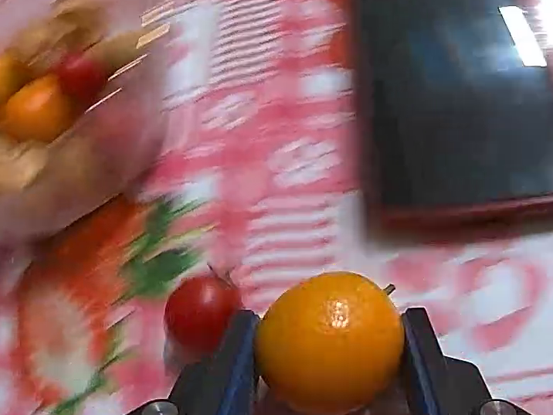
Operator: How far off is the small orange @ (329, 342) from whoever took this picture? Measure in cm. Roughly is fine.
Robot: 10
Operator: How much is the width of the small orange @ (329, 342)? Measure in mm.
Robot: 34
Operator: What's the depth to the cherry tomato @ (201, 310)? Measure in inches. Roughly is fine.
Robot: 5
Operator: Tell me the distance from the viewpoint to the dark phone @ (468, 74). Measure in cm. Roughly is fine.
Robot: 16
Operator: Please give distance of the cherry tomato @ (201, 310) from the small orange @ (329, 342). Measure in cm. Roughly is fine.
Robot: 4
